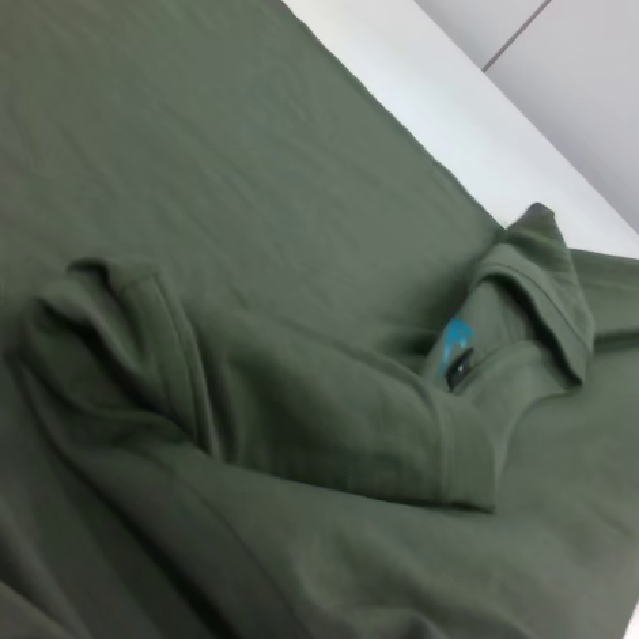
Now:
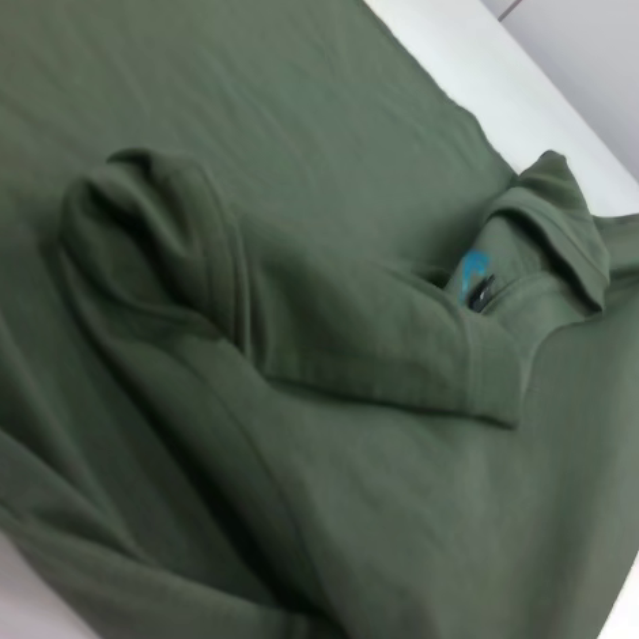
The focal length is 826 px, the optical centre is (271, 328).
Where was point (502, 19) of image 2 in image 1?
[486, 69]
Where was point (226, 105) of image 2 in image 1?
[198, 182]
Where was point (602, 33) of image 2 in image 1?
[584, 77]
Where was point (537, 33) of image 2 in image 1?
[520, 80]
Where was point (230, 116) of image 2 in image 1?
[203, 192]
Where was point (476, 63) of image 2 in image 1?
[457, 115]
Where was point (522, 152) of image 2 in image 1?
[507, 203]
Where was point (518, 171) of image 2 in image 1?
[504, 226]
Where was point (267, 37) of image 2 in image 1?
[241, 108]
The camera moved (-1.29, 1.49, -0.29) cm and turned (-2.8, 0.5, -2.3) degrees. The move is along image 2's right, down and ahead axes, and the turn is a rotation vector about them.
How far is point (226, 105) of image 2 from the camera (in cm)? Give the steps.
Match in image 1: (198, 182)
Lens distortion: small
Without the rotation = (198, 182) rotated by (2.8, -0.5, 2.3) degrees = (197, 137)
Parallax in y = 137 − 105 = 32 px
Pixels from centre = 137 − 328 = -191 px
Depth = (focal length × move down − pixels from centre × move ahead) / parallax = (826 × 1.49 − (-191) × (-0.29)) / 32 = (1230.74 − 55.39) / 32 = 1175.35 / 32 = 36.7 cm
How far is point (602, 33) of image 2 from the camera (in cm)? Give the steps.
Match in image 1: (584, 77)
Lens distortion: small
Without the rotation = (584, 77) rotated by (2.8, -0.5, 2.3) degrees = (591, 46)
Parallax in y = 46 − 33 = 13 px
Pixels from centre = 46 − 328 = -282 px
Depth = (focal length × move down − pixels from centre × move ahead) / parallax = (826 × 1.49 − (-282) × (-0.29)) / 13 = (1230.74 − 81.78) / 13 = 1148.96 / 13 = 88.4 cm
